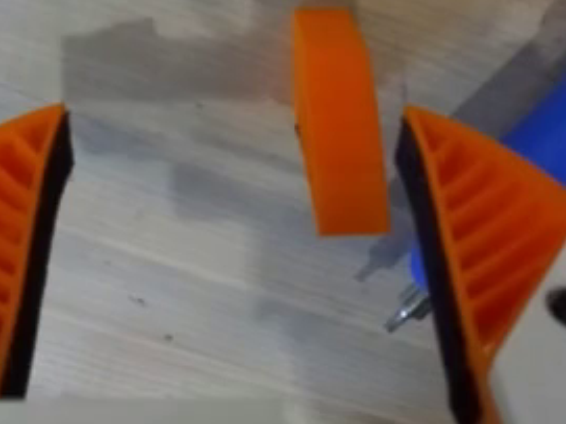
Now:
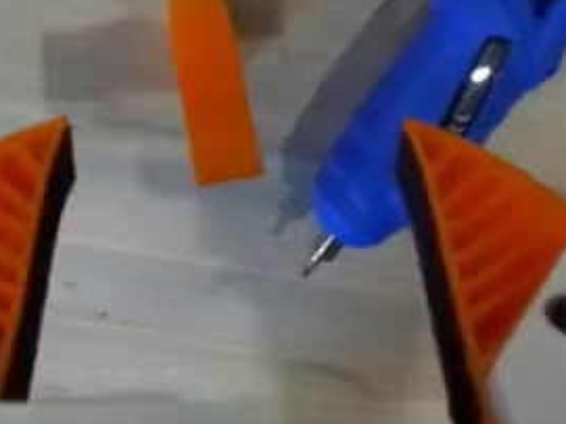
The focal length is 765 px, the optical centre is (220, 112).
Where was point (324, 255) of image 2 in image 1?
[415, 313]
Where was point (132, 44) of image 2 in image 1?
[246, 62]
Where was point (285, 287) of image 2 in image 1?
[360, 335]
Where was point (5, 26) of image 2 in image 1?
[117, 26]
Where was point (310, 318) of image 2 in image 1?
[384, 372]
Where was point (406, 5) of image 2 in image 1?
[544, 58]
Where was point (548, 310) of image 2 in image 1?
on the gripper
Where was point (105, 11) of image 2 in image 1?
[224, 24]
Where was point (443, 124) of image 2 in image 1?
out of view
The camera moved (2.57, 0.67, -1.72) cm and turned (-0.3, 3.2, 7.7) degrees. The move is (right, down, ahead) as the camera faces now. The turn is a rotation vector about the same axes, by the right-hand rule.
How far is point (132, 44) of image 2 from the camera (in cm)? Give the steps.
In image 1: (246, 62)
Lens distortion: small
With the camera's turn undone = (246, 62) rotated by (0.3, -3.2, -7.7) degrees = (196, 58)
Parallax in x = 196 - 132 = 64 px
Pixels from centre = 196 - 220 = -24 px
Depth = (focal length · move right - pixels from centre · move ahead) / parallax = (765 · 2.57 - (-24) · (-1.72)) / 64 = (1966.05 - 41.28) / 64 = 1924.77 / 64 = 30.1 cm
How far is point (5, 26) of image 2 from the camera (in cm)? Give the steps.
In image 1: (117, 26)
Lens distortion: small
With the camera's turn undone = (117, 26) rotated by (0.3, -3.2, -7.7) degrees = (62, 39)
Parallax in x = 62 - 5 = 57 px
Pixels from centre = 62 - 220 = -158 px
Depth = (focal length · move right - pixels from centre · move ahead) / parallax = (765 · 2.57 - (-158) · (-1.72)) / 57 = (1966.05 - 271.76) / 57 = 1694.29 / 57 = 29.7 cm
